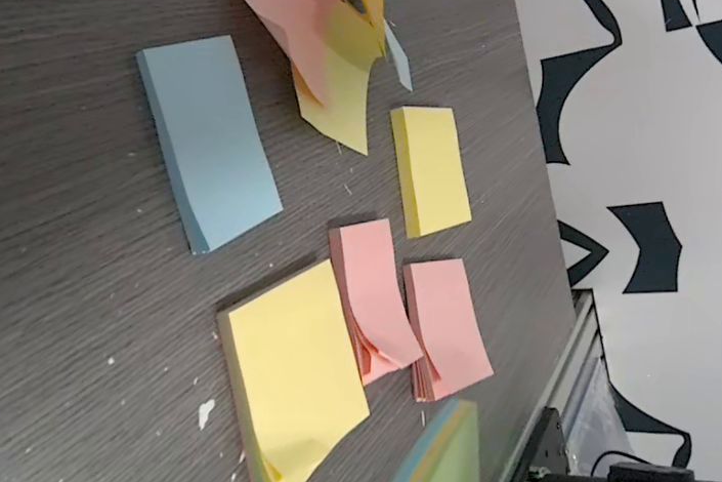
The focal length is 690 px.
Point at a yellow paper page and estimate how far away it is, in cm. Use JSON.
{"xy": [289, 352], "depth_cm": 30.4}
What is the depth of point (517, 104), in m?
0.667
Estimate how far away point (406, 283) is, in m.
0.417
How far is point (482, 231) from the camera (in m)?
0.543
